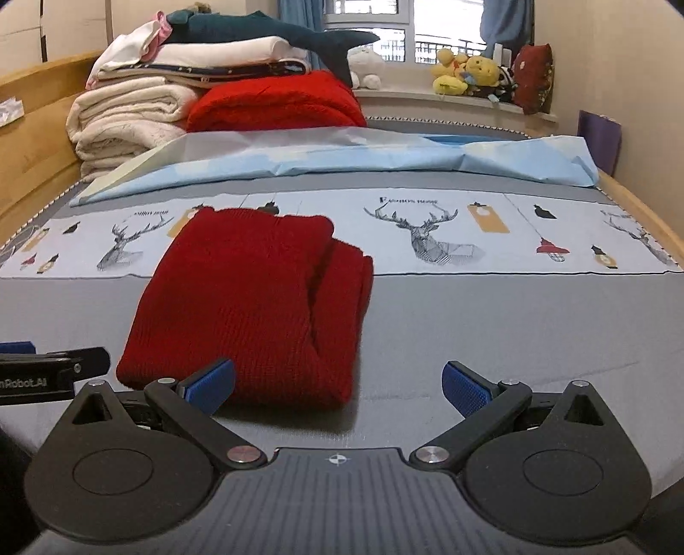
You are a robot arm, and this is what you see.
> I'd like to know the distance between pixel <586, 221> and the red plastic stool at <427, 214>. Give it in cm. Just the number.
red plastic stool not visible
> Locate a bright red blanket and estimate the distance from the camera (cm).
<273, 102>, 79.5 centimetres
